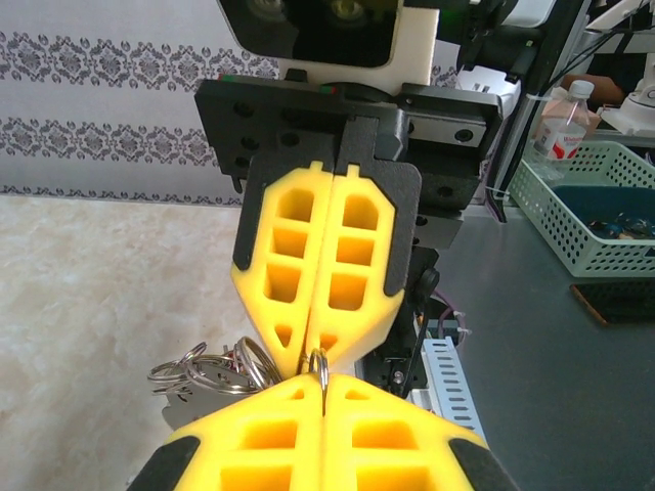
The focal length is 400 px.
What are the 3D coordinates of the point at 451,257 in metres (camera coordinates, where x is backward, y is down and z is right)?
(-0.641, 0.013, 0.209)

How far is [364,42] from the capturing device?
4.34 inches

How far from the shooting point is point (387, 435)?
0.074 m

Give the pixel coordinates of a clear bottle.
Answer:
(563, 117)

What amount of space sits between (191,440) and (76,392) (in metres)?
0.443

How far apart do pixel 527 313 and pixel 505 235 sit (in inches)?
7.10

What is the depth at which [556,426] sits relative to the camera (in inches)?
16.95

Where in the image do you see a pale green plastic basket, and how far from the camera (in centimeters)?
[583, 205], 71.3 centimeters

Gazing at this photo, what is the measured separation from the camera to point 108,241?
1.982 ft

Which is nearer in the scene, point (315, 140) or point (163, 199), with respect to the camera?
point (315, 140)

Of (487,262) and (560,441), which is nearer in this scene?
(560,441)

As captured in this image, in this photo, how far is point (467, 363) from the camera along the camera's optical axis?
48.6 centimetres

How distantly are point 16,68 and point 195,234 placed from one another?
37.7 cm

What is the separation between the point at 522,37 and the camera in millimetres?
395

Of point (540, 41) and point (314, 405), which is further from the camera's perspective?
point (540, 41)

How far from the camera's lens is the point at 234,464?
0.195 feet

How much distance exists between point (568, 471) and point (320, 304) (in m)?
0.427

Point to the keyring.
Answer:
(210, 373)

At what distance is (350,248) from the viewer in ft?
0.388

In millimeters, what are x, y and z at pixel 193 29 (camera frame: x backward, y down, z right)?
(-585, -322, -186)
